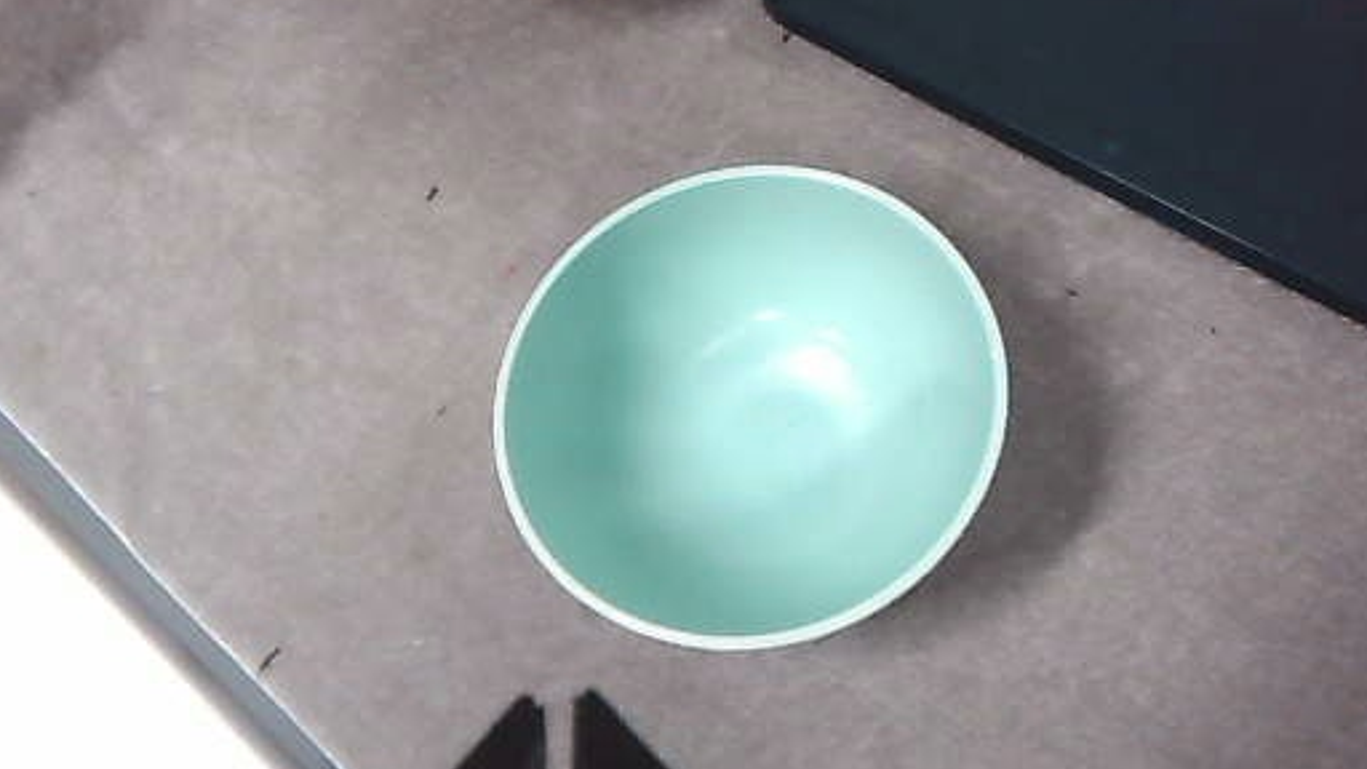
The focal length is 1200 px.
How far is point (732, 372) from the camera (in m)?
0.340
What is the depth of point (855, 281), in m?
0.315
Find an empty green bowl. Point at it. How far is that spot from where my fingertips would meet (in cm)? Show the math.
Where the fingertips would meet: pixel (562, 733), depth ≈ 12.3 cm
Empty green bowl: pixel (751, 409), depth ≈ 33.8 cm
Ahead = object depth - fingertip depth = 33.8 - 12.3 = 21.5 cm
Right of the fingertips ≈ 5.5 cm
Down from the fingertips ≈ -4.0 cm
Distance = sqrt(ahead^2 + right^2 + down^2) = sqrt(21.5^2 + 5.5^2 + (-4.0)^2) = 22.5 cm
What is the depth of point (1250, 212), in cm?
30.6
